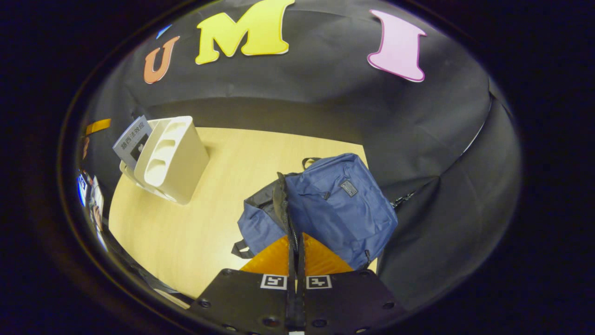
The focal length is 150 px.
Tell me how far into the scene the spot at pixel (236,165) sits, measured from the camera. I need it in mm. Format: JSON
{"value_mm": 478}
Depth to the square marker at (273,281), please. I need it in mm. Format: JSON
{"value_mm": 65}
